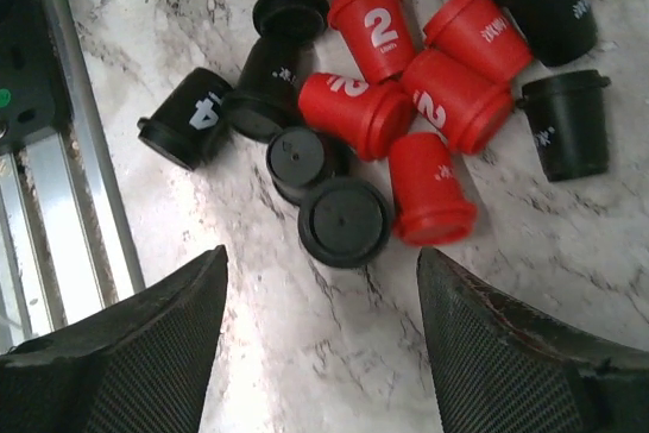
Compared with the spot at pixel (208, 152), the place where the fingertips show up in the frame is lower.
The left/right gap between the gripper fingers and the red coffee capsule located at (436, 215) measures 4.8 cm right.
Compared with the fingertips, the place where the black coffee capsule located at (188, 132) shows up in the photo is higher.
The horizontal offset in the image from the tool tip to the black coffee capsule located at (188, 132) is 5.7 cm left.
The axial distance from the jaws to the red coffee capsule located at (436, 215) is 3.4 cm.
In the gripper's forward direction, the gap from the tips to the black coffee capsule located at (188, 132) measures 7.5 cm.
